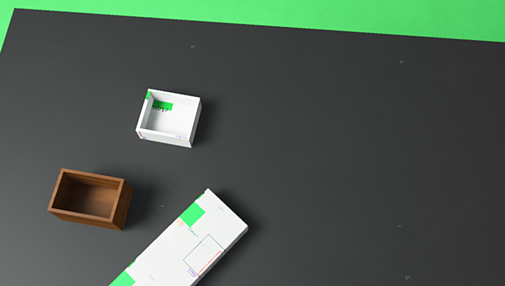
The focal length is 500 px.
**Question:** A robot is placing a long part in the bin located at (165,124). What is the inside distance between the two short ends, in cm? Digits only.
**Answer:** 7

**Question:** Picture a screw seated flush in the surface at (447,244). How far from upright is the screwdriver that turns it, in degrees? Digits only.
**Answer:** 0

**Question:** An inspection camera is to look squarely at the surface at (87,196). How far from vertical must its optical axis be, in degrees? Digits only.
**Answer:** 0

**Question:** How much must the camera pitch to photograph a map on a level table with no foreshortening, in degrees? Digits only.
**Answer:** 22

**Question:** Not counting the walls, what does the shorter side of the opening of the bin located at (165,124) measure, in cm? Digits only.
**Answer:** 6

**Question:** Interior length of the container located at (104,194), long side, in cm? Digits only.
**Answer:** 8

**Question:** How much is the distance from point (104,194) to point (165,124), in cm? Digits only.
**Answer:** 13

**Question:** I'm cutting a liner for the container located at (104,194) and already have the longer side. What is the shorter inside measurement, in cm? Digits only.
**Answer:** 5

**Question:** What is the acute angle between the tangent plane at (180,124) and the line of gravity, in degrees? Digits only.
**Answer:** 90

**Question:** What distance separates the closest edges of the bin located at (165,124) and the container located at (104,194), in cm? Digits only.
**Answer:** 8

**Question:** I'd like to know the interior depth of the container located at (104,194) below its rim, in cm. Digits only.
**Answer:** 5

